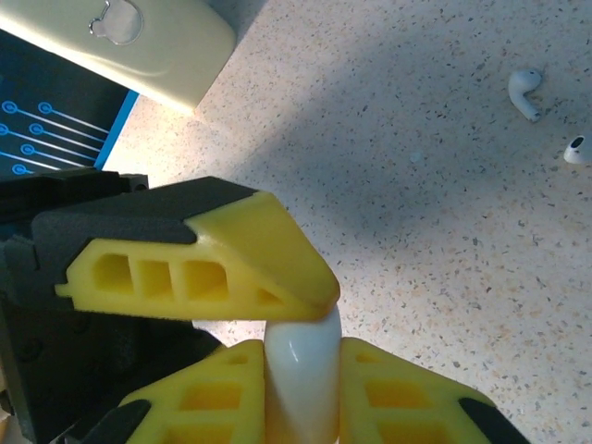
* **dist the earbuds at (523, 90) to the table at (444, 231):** 9.6 centimetres
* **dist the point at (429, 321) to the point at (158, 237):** 19.5 centimetres
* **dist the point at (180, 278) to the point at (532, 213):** 20.3 centimetres
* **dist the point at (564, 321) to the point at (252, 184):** 26.5 centimetres
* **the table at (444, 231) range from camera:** 23.3 centimetres
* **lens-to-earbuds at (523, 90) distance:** 21.4 centimetres
